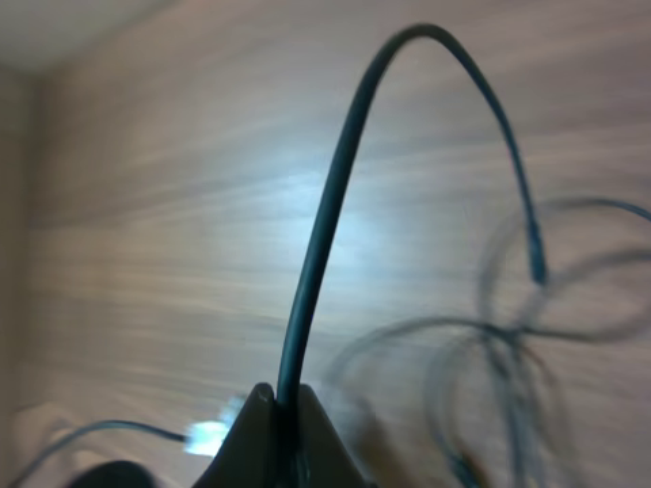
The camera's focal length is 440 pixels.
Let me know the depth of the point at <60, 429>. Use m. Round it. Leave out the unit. 0.62
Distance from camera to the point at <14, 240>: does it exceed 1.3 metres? nope
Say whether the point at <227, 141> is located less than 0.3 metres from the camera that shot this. nope
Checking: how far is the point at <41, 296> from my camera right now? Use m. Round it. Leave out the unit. 0.68
